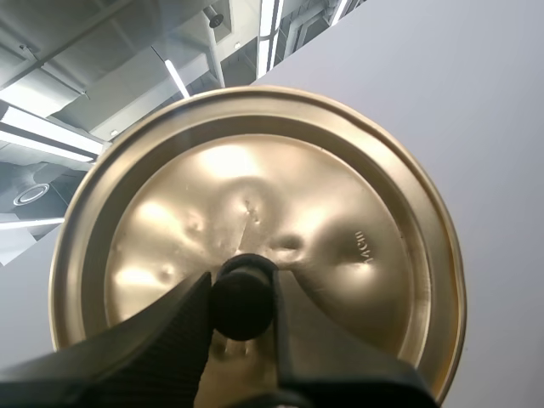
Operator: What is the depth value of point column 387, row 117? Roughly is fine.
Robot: 41 cm
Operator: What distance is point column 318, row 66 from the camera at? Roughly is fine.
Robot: 41 cm
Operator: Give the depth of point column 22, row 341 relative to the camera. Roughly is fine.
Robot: 41 cm
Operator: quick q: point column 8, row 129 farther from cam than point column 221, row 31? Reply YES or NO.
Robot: NO
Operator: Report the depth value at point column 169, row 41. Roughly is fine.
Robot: 215 cm
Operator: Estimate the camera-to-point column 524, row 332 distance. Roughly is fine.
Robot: 43 cm
